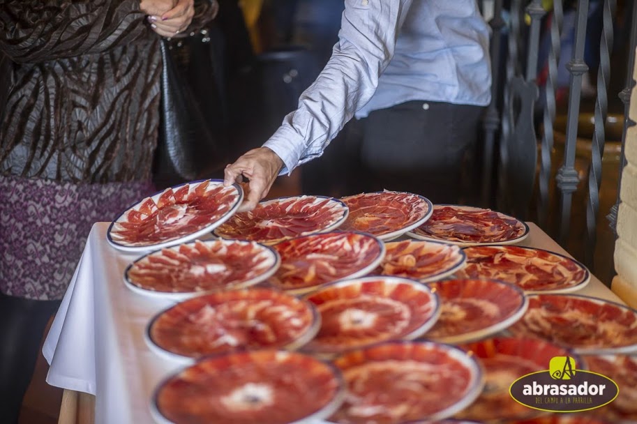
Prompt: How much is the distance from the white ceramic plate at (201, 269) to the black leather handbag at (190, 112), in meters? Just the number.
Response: 0.78

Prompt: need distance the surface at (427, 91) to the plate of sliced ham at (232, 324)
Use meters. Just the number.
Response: 1.06

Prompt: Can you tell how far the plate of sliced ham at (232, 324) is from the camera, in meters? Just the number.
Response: 1.51

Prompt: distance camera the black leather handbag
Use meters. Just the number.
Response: 2.41

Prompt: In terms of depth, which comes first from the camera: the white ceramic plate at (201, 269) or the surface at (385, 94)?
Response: white ceramic plate at (201, 269)

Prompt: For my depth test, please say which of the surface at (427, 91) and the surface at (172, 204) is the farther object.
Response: surface at (427, 91)

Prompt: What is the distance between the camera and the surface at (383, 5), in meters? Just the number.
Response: 2.09

